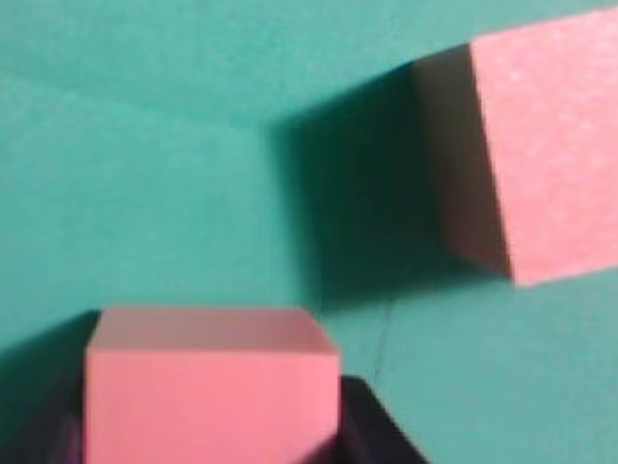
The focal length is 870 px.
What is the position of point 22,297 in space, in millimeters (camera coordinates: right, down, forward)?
(-45, 11, 135)

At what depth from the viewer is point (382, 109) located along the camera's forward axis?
0.452 feet

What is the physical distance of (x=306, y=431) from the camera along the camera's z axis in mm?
102

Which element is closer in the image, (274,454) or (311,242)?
(274,454)

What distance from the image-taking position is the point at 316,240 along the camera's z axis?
13.9 centimetres

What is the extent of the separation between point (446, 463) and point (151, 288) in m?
0.05

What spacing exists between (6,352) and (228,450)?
5.3 centimetres

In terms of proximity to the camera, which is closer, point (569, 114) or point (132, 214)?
point (569, 114)

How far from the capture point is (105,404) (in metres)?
0.10

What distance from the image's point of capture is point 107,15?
132mm

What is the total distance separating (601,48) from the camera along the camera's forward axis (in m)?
0.11

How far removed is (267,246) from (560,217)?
0.05 m

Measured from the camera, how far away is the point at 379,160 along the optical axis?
138mm

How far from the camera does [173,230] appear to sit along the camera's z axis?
13.6cm

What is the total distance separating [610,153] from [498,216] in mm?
15

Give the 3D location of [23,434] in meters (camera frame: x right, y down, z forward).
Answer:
(-0.032, 0.023, 0.096)

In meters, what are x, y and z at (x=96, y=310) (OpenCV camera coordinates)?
(-0.034, 0.013, 0.137)

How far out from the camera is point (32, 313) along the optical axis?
13.6 cm

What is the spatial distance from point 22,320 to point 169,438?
47mm

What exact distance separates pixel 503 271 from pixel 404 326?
31 millimetres

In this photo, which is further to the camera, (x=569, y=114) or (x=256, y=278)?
(x=256, y=278)
